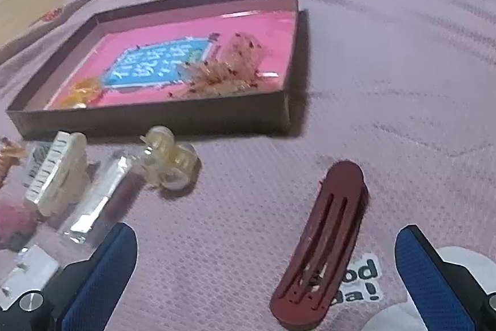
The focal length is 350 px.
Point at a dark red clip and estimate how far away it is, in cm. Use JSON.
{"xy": [308, 287], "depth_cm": 18.3}
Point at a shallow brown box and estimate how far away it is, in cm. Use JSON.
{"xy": [260, 111], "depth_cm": 26.4}
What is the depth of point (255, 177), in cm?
24.5
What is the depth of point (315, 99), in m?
0.29
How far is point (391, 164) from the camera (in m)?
0.23
